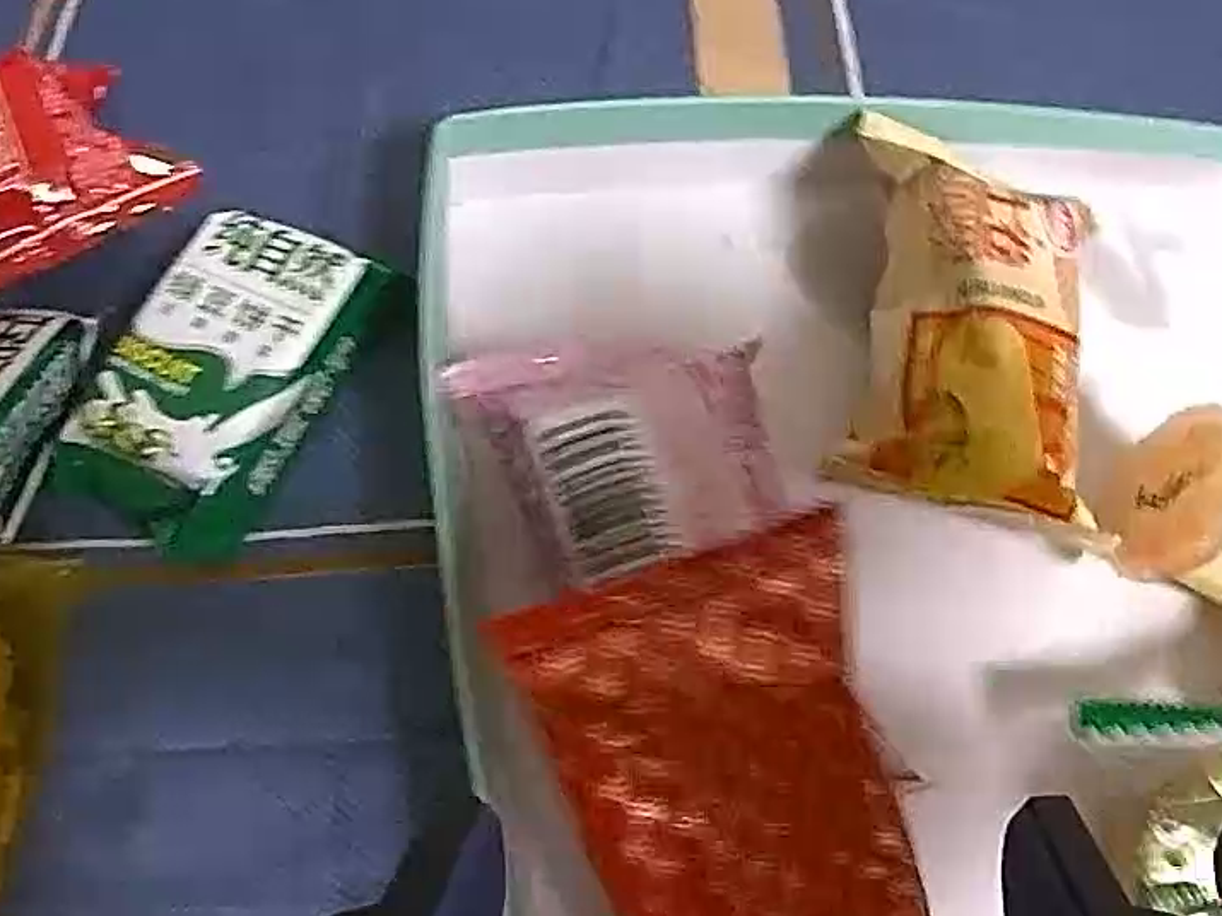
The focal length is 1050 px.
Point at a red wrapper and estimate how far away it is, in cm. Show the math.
Location: (698, 713)
Opposite edges: (608, 897), (896, 798)
Apparent size = sqrt((896 - 608)^2 + (897 - 798)^2) = 305 px
Actual size ≈ 5.3 cm
Depth = focal length * actual size / apparent size = 1050 * 5.3 / 305 = 18.2 cm
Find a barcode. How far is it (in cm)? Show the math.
Location: (593, 458)
Opposite edges: (556, 505), (654, 469)
Apparent size = sqrt((654 - 556)^2 + (505 - 469)^2) = 104 px
Actual size ≈ 1.9 cm
Depth = focal length * actual size / apparent size = 1050 * 1.9 / 104 = 19.2 cm
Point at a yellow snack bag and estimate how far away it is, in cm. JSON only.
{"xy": [973, 404], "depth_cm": 21.0}
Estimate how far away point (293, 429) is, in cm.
20.7
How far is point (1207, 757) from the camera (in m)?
0.221
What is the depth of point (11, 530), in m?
0.175
